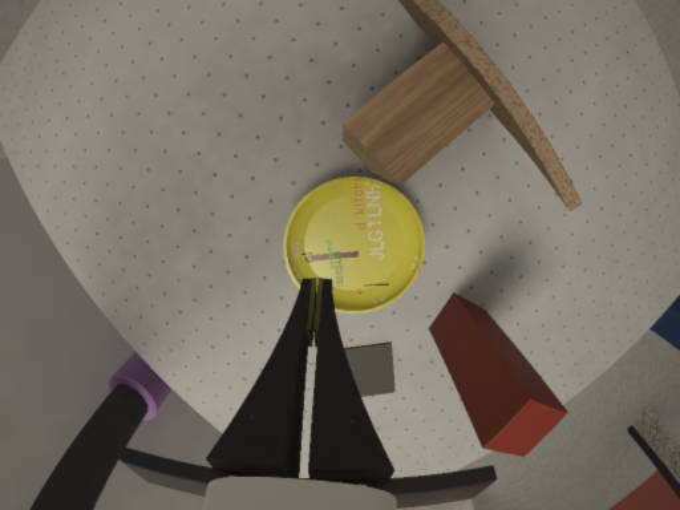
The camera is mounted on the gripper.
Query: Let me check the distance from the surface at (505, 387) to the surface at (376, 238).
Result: 18.8 cm.
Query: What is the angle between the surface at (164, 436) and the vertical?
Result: 0°.
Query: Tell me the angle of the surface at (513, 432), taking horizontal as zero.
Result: 0°.
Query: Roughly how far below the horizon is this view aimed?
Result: 73°.
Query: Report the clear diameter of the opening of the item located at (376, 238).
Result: 13.3 cm.
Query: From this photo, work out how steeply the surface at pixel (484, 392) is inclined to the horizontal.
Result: 90°.
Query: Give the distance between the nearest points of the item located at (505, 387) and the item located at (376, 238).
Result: 5.5 cm.
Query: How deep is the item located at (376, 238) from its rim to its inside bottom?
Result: 1.7 cm.
